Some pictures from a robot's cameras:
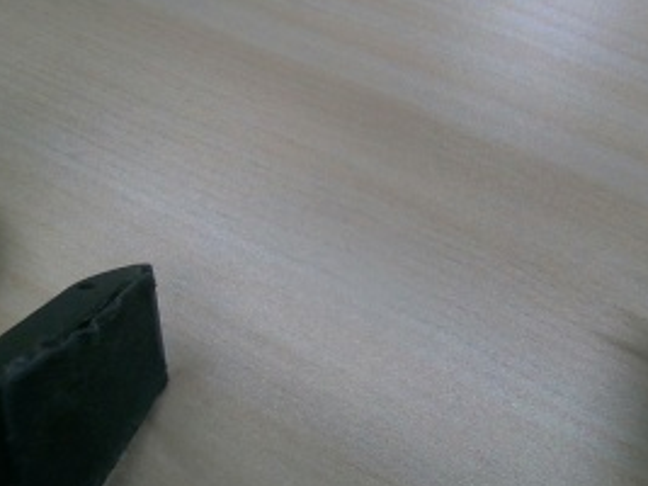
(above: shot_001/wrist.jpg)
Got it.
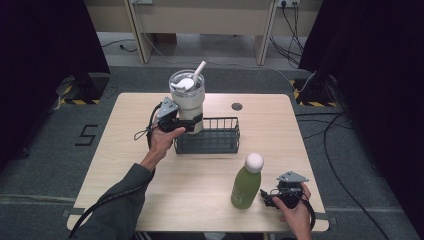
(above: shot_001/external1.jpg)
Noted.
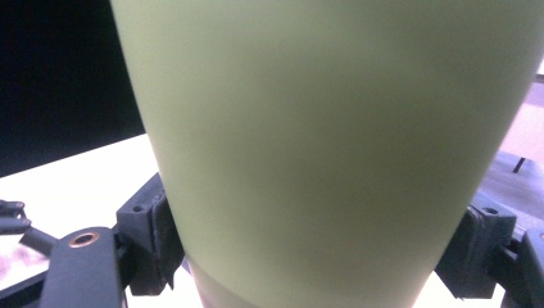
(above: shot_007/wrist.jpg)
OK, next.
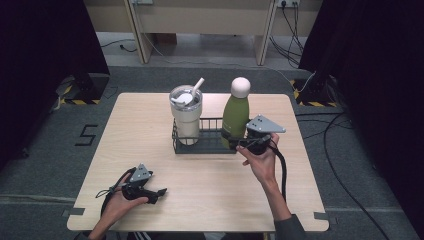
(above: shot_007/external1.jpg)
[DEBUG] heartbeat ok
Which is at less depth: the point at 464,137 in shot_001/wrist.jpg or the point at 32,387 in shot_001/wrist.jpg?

the point at 32,387 in shot_001/wrist.jpg

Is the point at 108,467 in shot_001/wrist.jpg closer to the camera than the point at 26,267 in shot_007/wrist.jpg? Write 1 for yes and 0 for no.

1

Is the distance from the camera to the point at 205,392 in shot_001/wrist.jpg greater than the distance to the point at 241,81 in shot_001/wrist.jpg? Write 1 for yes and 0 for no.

0

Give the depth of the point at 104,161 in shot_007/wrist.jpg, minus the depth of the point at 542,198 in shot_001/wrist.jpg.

36.7 centimeters

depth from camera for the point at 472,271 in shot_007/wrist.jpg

7.0 centimeters

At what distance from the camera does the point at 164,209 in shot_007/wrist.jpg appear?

7.3 centimeters

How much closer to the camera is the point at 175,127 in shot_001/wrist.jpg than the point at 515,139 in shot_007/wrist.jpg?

113.8 centimeters

